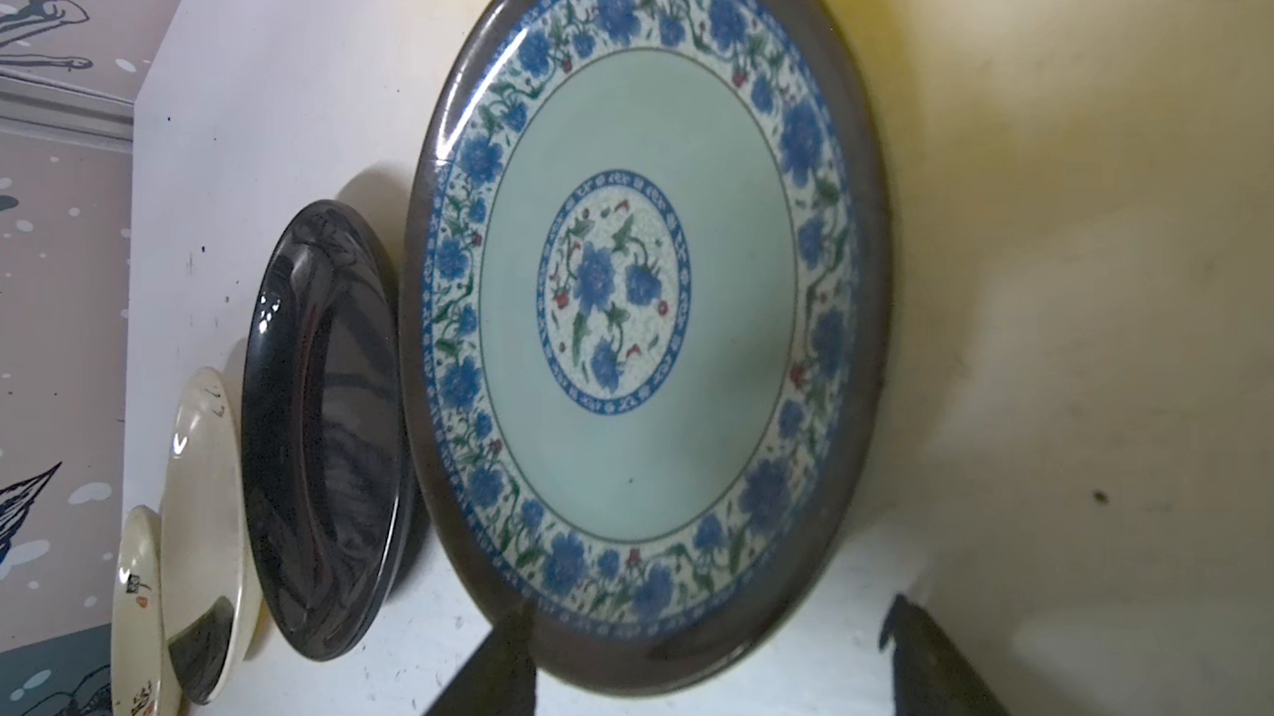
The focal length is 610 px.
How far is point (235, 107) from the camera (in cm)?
37.0
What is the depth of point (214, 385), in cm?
32.8
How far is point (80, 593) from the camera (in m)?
0.56
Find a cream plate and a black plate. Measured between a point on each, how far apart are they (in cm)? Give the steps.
Cream plate: pixel (204, 555), depth ≈ 33.6 cm
Black plate: pixel (330, 491), depth ≈ 23.7 cm
Gap in the image plane ≈ 14.7 cm
Depth gap = 33.6 − 23.7 = 9.9 cm
Straight-line distance = √(gap in the image plane² + depth gap²) = √(14.7² + 9.9²) = 17.7 cm
